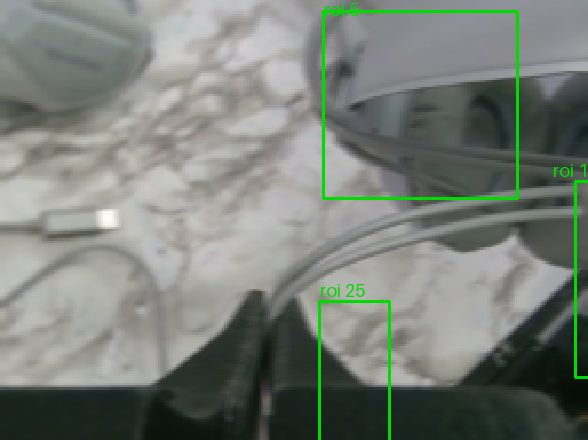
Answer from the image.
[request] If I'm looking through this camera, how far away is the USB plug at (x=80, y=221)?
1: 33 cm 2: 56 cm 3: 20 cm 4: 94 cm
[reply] 1: 33 cm
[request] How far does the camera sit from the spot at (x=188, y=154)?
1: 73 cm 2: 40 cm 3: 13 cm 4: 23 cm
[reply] 2: 40 cm
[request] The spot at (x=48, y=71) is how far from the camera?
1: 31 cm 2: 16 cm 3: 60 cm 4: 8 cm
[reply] 1: 31 cm
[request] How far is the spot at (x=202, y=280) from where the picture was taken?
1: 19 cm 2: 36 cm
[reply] 2: 36 cm
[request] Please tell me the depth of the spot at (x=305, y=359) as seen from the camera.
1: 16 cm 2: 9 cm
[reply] 2: 9 cm
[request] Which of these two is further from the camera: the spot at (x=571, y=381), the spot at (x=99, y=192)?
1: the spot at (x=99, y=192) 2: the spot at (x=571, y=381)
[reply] 2: the spot at (x=571, y=381)
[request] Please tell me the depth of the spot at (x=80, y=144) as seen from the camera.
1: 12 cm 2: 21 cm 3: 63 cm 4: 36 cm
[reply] 4: 36 cm
